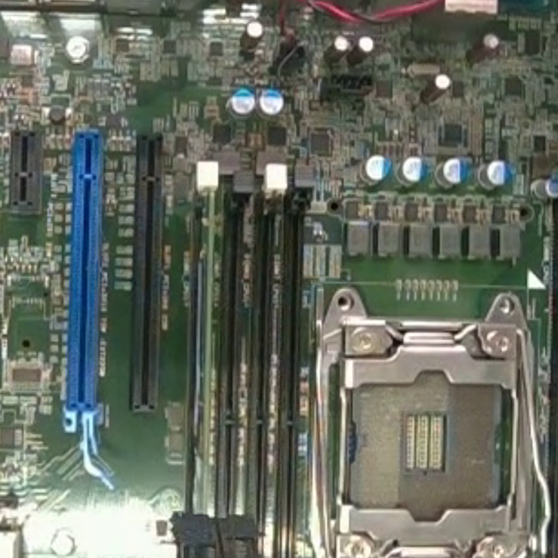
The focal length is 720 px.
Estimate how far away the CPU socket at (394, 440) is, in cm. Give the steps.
True size ≈ 7.8 cm
Edges: (311, 440), (537, 440)
Size in the image = 537 - 311 = 226 px
Depth = focal length × true size / size in the image = 720 × 7.8 / 226 = 24.8 cm
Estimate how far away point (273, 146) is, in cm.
24.4
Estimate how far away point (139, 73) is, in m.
0.243
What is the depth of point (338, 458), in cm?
24.1
